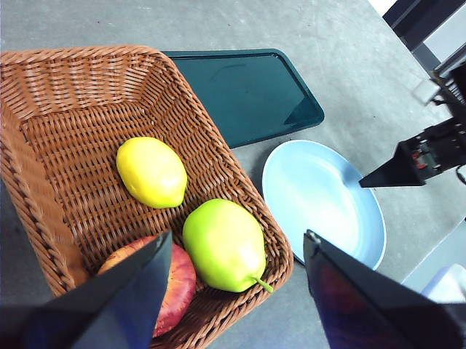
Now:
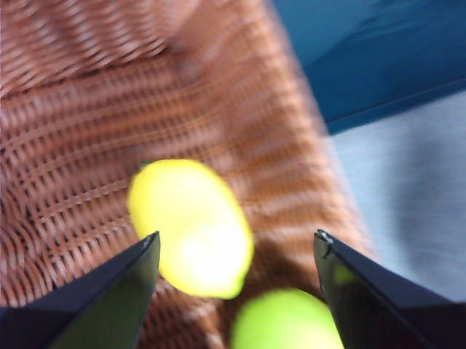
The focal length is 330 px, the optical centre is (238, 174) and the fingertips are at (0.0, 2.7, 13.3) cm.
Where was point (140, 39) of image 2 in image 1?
[108, 95]
